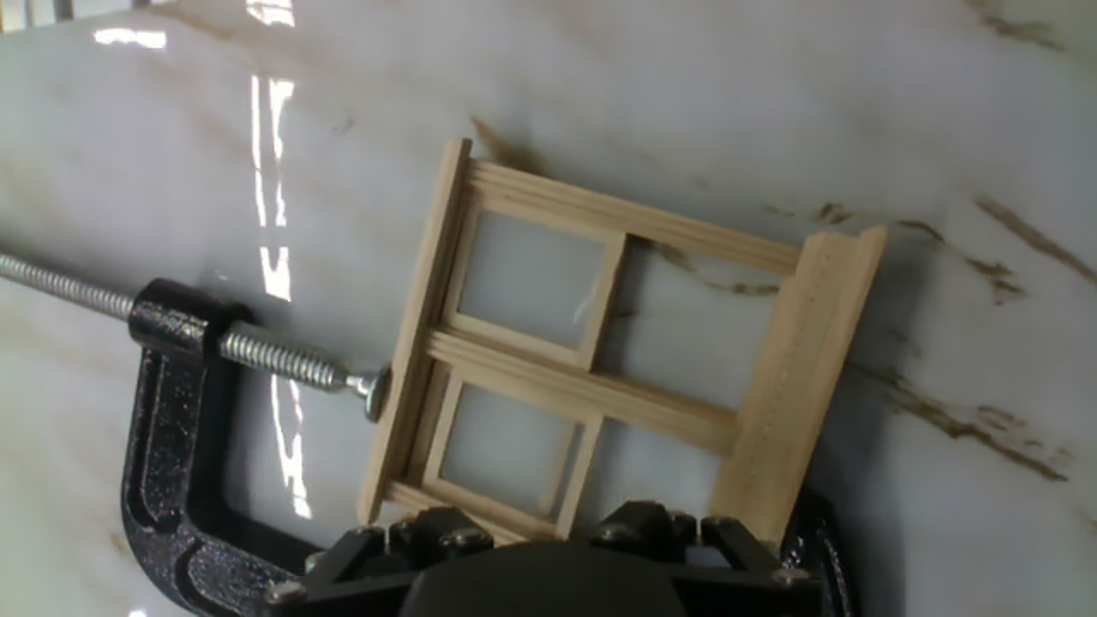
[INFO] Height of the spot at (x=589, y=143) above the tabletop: 0.0 cm
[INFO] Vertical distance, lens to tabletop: 27.4 cm
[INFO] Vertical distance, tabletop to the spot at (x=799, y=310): 1.8 cm
